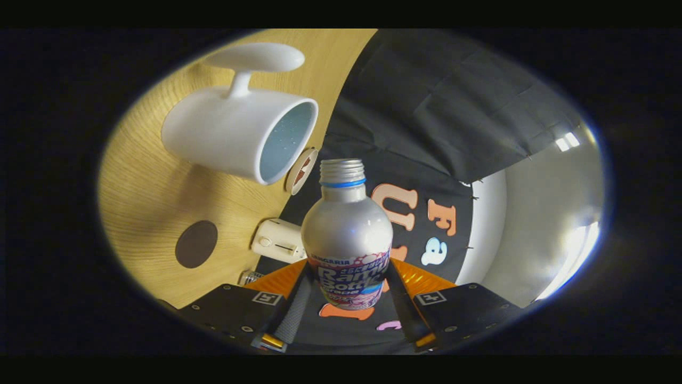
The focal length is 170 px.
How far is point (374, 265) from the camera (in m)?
0.108
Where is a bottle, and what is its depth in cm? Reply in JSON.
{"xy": [347, 230], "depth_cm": 9.9}
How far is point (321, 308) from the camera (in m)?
0.630
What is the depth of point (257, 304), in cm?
6.5
